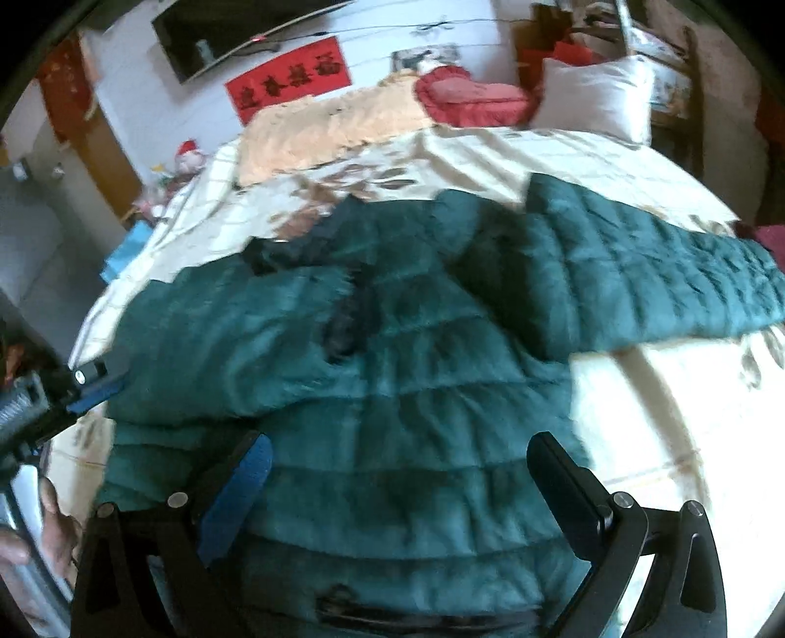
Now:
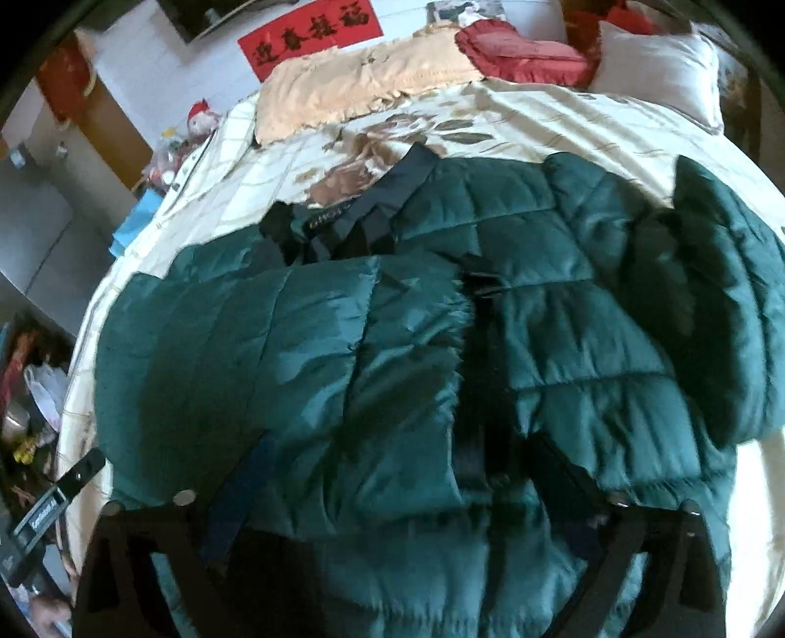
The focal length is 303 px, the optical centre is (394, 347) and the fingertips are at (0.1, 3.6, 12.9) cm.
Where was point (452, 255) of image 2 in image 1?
[352, 264]
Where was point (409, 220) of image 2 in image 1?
[336, 246]
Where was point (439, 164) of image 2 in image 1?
[360, 207]
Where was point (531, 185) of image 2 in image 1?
[416, 216]
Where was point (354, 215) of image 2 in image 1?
[300, 244]
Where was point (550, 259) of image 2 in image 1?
[412, 259]
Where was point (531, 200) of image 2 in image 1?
[412, 226]
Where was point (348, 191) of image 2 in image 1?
[306, 230]
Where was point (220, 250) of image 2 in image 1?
[210, 271]
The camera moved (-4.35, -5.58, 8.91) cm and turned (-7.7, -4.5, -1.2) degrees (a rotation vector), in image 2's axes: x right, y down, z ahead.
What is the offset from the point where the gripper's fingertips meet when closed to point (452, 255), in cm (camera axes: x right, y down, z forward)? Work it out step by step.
Match in image 1: (352, 264)
Lens distortion: small
Without the rotation = (352, 264) rotated by (7.7, 4.5, 1.2) degrees = (377, 218)
Shift in x = 377 - 452 = -75 px
Pixels from centre = 377 - 394 = -17 px
Depth = (focal length * move right - pixels from centre * move ahead) / shift = (303 * (-4.35) - (-17) * 8.91) / (-75) = (-1318.05 - (-151.47)) / (-75) = -1166.58 / (-75) = 15.6 cm
Right of the camera ≈ 3.1 cm
Down from the camera ≈ -4.9 cm
Offset = (right, down, depth) - fingertips = (3.1, -4.9, 15.6) - (0.1, 3.6, 12.9) = (3.0, -8.5, 2.7) cm
Between the fingers? no
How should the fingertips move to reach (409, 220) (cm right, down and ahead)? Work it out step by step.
Match in image 1: (336, 246)
Lens distortion: too large to triangulate
Estimated depth ≈ 18.3 cm
Right of the camera ≈ 1.0 cm
Down from the camera ≈ -8.2 cm
Offset = (right, down, depth) - fingertips = (1.0, -8.2, 18.3) - (0.1, 3.6, 12.9) = (0.9, -11.8, 5.4) cm
Between the fingers? no
